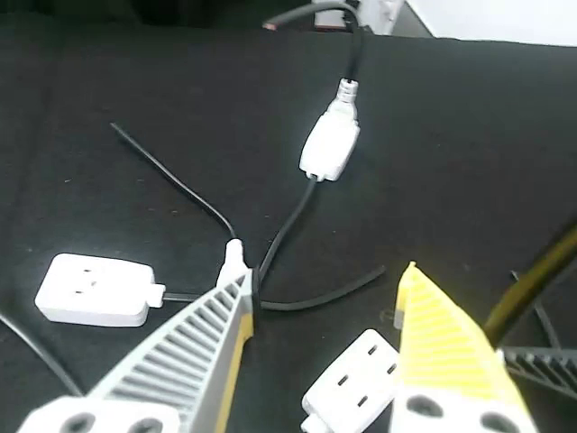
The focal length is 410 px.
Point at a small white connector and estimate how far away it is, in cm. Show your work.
Pixel: (331, 140)
Opposite edges: (314, 175), (355, 93)
Apparent size = √((355 - 314)² + (175 - 93)²) = 92 px
Actual size ≈ 6.2 cm
Distance = focal length × actual size / apparent size = 410 × 6.2 / 92 = 27.6 cm
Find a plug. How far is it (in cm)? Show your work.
Pixel: (85, 289)
Opposite edges: (40, 285), (161, 298)
Apparent size = √((161 - 40)² + (298 - 285)²) = 122 px
Actual size ≈ 5.6 cm
Distance = focal length × actual size / apparent size = 410 × 5.6 / 122 = 18.8 cm
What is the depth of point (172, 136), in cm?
29.5
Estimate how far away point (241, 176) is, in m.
0.282
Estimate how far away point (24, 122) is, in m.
0.284
